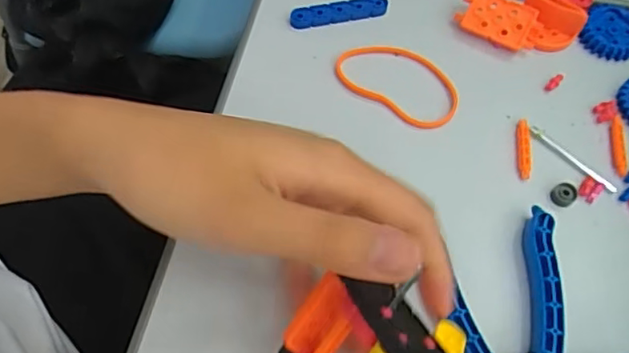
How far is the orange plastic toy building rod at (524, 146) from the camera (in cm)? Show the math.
Edges: (522, 119), (524, 180)
True span ≈ 3.4 cm
Span in pixels = √((524 - 522)² + (180 - 119)²) = 61 px
Focal length ≈ 570 px
Depth = focal length · true span / span in pixels = 570 · 3.4 / 61 = 31.8 cm
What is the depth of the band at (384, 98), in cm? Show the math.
Edges: (341, 52), (453, 117)
True span ≈ 7.7 cm
Span in pixels = √((453 - 341)² + (117 - 52)²) = 129 px
Depth = focal length · true span / span in pixels = 570 · 7.7 / 129 = 34.0 cm
